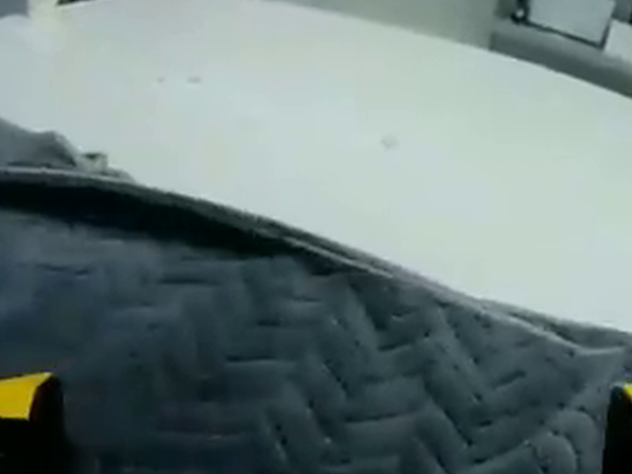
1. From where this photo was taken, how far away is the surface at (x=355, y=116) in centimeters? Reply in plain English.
By my estimate, the surface at (x=355, y=116) is 41.9 cm from the camera.
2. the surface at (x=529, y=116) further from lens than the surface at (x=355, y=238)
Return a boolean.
true
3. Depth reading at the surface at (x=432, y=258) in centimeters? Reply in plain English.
The surface at (x=432, y=258) is at a depth of 25.9 cm.
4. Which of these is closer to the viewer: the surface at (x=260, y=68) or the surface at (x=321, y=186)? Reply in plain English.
The nearer to the camera, of the surface at (x=260, y=68) and the surface at (x=321, y=186), is the surface at (x=321, y=186).
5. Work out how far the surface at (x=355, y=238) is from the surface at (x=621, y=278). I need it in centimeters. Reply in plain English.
From the surface at (x=355, y=238) to the surface at (x=621, y=278) it is 17.5 cm.
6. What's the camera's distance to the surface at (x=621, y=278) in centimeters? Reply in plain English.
The distance between the lens and the surface at (x=621, y=278) is 26.1 cm.
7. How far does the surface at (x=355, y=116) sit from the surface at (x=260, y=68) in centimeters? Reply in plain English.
Taking depth into account, the surface at (x=260, y=68) and the surface at (x=355, y=116) are 14.8 cm apart.
